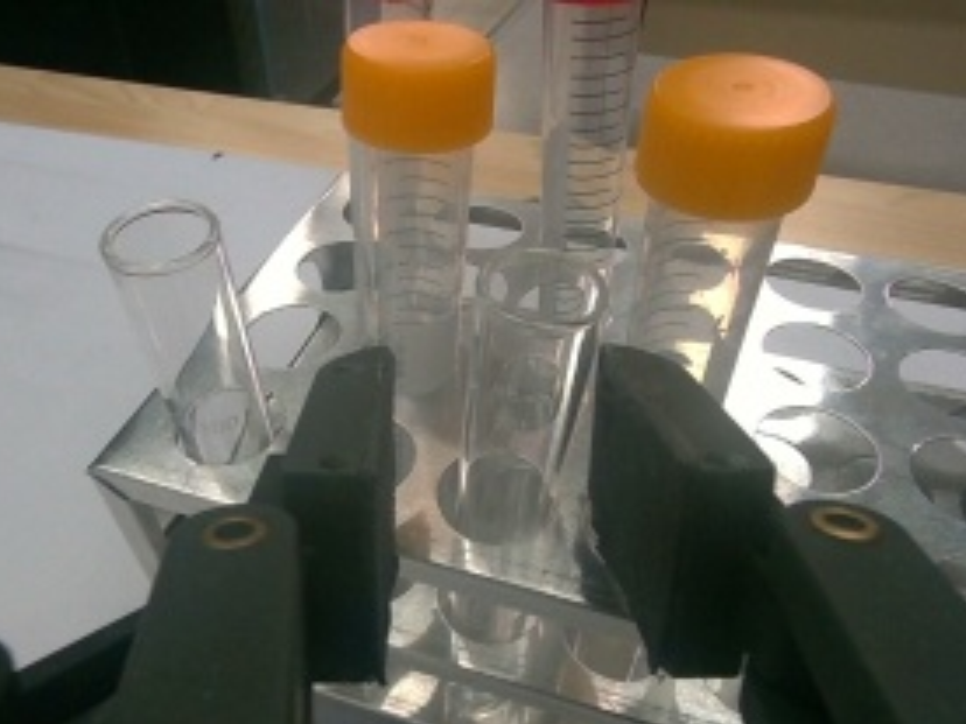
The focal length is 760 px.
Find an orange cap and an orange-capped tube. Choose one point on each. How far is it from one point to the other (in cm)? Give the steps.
Orange cap: pixel (418, 61), depth ≈ 9.7 cm
Orange-capped tube: pixel (736, 110), depth ≈ 8.4 cm
Offset in the image plane ≈ 3.7 cm
Depth offset = 9.7 − 8.4 = 1.3 cm
Total distance = √(offset in the image plane² + depth offset²) = √(3.7² + 1.3²) = 3.9 cm
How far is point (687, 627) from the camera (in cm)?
7.7
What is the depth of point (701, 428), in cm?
7.8
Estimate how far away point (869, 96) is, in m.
2.03
